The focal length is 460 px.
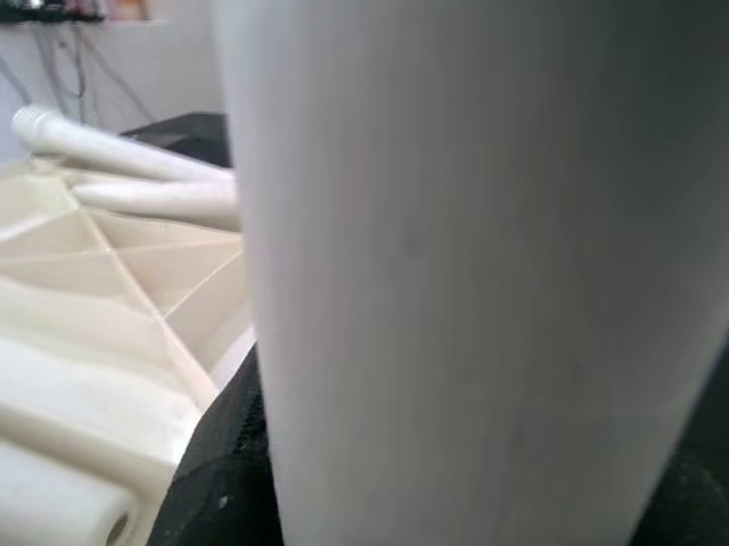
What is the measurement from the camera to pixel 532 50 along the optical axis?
38 mm

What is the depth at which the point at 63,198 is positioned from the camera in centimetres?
36.6

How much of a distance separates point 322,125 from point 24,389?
0.225m

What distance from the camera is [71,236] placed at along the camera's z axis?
321 mm

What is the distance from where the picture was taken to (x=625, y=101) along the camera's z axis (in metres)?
0.039

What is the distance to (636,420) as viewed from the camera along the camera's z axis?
0.180ft

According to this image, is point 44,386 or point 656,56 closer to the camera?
point 656,56

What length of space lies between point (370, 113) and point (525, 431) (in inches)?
1.51

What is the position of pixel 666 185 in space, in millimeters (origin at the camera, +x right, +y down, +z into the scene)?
(28, -8, 42)

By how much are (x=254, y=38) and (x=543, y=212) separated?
31 millimetres

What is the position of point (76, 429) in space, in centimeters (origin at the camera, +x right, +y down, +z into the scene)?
(-11.4, 6.4, 18.0)

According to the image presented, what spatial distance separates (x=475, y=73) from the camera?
39 millimetres

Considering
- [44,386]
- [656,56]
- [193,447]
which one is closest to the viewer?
[656,56]

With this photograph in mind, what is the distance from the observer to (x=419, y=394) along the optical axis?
2.00 inches

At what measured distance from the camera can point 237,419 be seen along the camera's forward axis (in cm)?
6.8

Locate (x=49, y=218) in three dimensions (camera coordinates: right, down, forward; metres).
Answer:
(-0.234, -0.036, 0.338)

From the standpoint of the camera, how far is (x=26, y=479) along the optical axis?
0.154 metres

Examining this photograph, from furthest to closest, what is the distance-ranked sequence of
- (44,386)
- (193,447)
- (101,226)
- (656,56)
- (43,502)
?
1. (101,226)
2. (44,386)
3. (43,502)
4. (193,447)
5. (656,56)

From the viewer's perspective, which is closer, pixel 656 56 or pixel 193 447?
pixel 656 56

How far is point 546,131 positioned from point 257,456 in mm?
56

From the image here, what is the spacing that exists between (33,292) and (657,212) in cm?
30.8

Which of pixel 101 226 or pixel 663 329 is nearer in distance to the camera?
pixel 663 329

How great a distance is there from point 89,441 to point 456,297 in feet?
0.600
